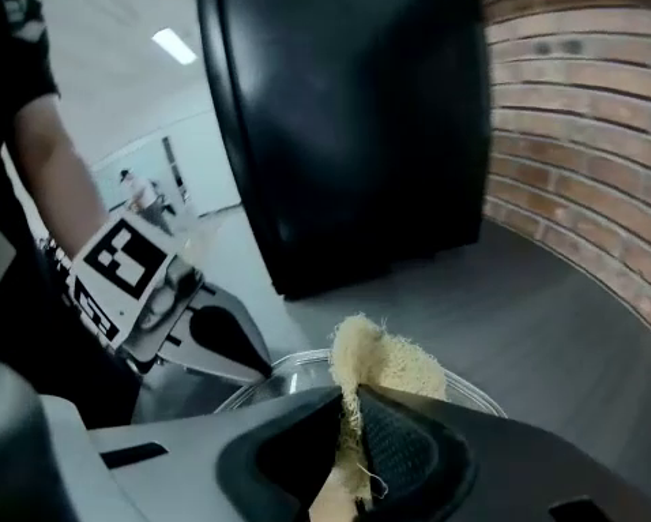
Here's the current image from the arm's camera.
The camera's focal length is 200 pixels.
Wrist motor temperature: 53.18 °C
**Question:** How far does the surface at x=195, y=364 sit from the sponge at x=377, y=361?
**Answer:** ~15.3 centimeters

**Question:** Estimate the distance between the camera and the sponge at x=377, y=361.
**Answer:** Looks like 10.2 centimeters.

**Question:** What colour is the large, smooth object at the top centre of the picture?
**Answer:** Black

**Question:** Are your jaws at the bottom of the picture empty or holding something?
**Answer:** They are holding a soft, fuzzy item.

**Question:** Tell me the distance from the camera to the surface at x=360, y=100.
**Answer:** Its depth is about 20.7 centimeters.

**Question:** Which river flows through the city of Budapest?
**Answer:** The Danube

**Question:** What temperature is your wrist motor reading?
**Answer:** 53.18 °C

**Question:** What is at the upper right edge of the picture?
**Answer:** A brick wall

**Question:** For this image, is the camera closer to the surface at x=535, y=186 or not, when compared with the surface at x=195, y=364?
**Answer:** No

